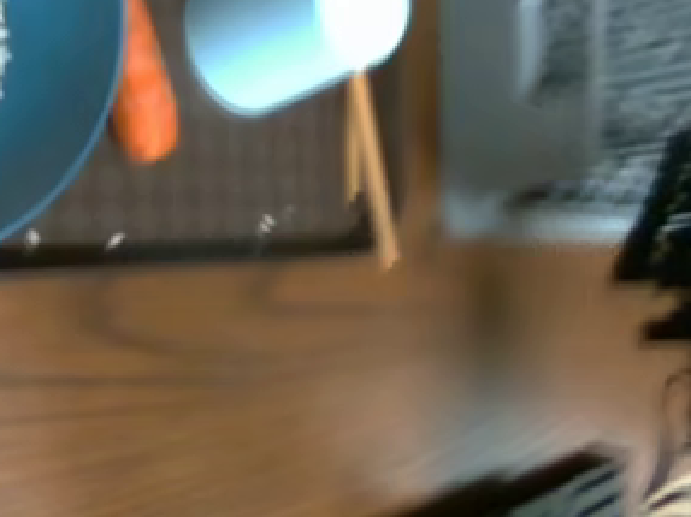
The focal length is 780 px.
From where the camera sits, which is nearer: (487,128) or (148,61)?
(148,61)

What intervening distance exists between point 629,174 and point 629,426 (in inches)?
9.15

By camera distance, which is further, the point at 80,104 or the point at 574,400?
the point at 574,400

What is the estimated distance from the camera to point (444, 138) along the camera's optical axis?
20.40 inches

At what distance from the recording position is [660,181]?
395mm

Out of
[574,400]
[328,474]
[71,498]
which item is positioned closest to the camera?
[71,498]

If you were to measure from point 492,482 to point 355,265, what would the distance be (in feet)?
0.664

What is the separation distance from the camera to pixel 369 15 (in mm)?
341

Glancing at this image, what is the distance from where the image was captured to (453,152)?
20.25 inches

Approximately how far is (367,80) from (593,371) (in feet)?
1.086

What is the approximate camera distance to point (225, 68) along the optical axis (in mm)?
369

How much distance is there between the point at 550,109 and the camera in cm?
47.3

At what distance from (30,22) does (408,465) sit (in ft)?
1.085

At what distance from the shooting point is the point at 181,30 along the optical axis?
0.372m

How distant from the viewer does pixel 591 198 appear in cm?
58.0

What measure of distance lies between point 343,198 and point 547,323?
0.769 feet

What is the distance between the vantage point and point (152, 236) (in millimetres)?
355

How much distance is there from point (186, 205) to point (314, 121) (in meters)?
0.098

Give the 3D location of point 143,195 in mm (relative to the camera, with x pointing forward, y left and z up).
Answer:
(351, 93, 29)

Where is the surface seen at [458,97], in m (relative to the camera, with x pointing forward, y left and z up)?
(0.510, -0.068, 0.100)

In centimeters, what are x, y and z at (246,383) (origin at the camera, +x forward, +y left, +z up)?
(39.4, 5.1, -6.4)

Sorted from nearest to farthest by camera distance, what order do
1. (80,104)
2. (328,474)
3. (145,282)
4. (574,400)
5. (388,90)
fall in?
1. (80,104)
2. (145,282)
3. (328,474)
4. (388,90)
5. (574,400)

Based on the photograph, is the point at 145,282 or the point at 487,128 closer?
the point at 145,282
